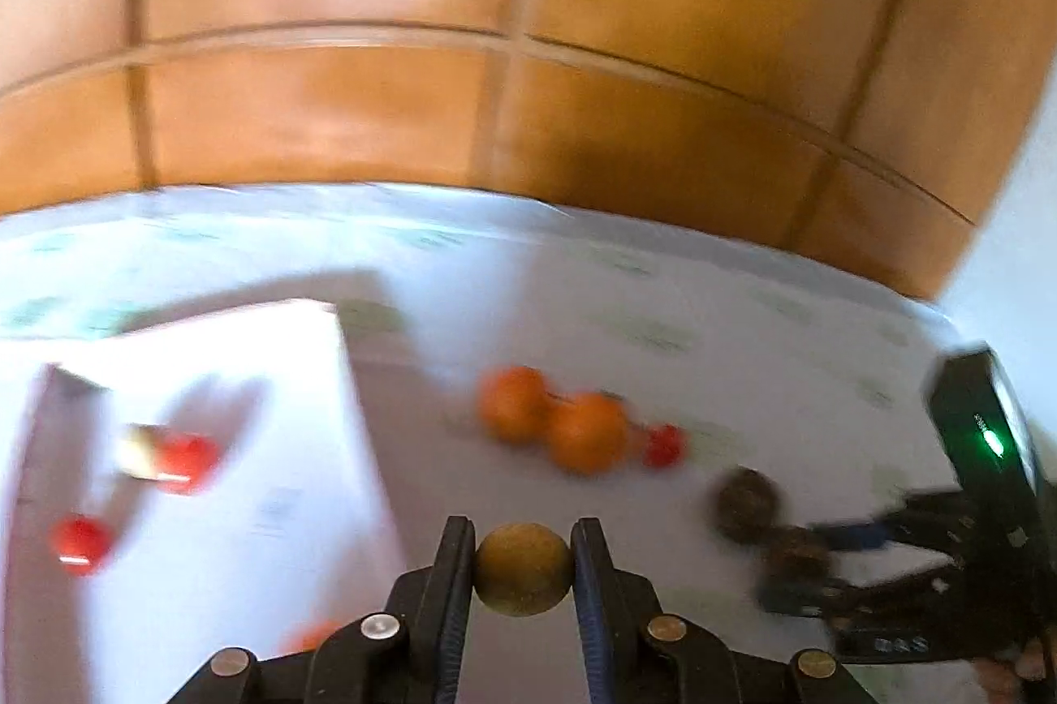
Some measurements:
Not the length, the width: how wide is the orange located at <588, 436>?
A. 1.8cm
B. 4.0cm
B
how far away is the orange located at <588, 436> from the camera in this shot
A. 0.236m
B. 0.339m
A
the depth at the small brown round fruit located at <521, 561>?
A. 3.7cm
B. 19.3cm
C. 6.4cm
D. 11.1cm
D
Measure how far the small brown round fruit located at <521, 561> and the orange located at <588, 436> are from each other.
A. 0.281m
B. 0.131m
B
